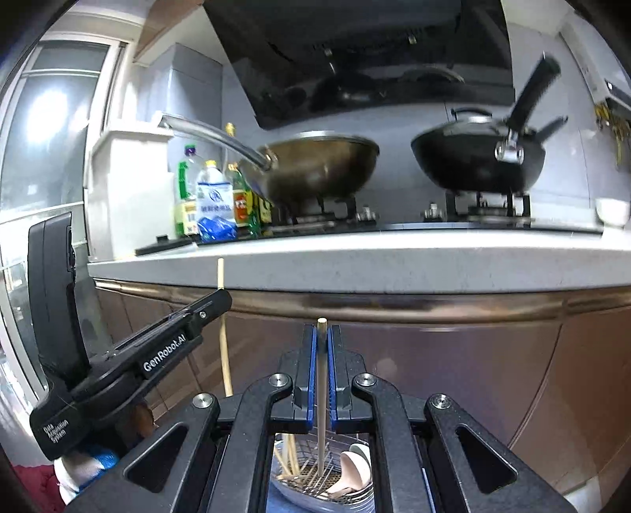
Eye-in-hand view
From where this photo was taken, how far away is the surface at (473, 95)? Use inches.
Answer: Depth: 19.3 in.
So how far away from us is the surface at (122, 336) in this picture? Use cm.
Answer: It's roughly 52.4 cm from the lens.
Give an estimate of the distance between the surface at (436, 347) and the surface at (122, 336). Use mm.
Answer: I'd say 784 mm.
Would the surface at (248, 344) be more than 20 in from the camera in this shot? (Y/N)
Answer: N
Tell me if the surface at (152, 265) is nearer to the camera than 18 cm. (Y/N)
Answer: N
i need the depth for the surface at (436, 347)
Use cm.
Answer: It's about 21.8 cm away.
